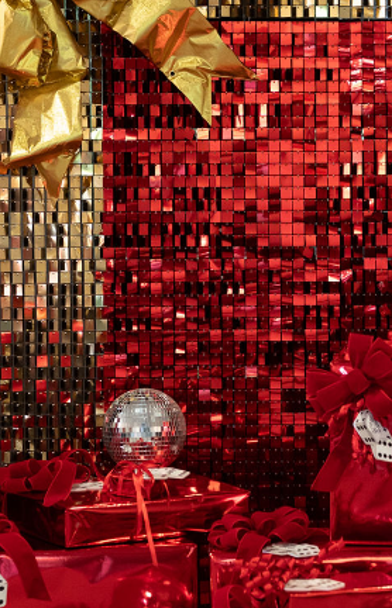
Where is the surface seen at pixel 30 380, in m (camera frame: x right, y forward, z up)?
(-0.31, 2.28, -0.14)

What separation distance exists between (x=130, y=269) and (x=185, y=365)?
208 millimetres

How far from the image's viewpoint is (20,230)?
2.27 meters

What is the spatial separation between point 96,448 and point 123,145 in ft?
1.87

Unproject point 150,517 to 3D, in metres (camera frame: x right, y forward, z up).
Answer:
(-0.07, 1.85, -0.33)

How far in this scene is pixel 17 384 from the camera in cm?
228

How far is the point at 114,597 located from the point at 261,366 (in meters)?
0.60

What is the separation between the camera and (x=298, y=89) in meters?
2.25

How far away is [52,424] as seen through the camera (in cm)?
227

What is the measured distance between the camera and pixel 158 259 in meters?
2.27

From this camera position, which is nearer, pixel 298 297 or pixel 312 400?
pixel 312 400

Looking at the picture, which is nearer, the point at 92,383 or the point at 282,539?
the point at 282,539

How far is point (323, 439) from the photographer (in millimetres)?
2283

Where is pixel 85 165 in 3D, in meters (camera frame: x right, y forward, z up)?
(-0.21, 2.27, 0.26)

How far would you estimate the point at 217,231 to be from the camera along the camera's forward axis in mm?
2271

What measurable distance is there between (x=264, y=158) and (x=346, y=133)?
16cm

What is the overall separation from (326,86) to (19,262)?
2.17 feet

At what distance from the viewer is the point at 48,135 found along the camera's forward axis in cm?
221

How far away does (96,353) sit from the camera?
228cm

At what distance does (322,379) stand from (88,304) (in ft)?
1.96

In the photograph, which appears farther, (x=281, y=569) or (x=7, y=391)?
(x=7, y=391)
